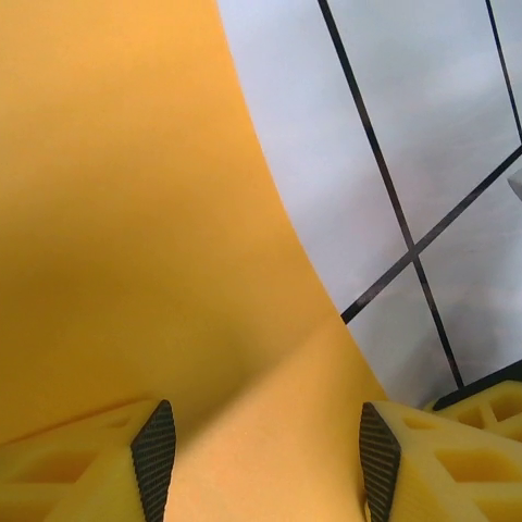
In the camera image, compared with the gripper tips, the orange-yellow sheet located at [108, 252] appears higher.
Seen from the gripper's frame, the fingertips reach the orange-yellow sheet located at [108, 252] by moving 3 cm to the left, 3 cm up and 1 cm forward.
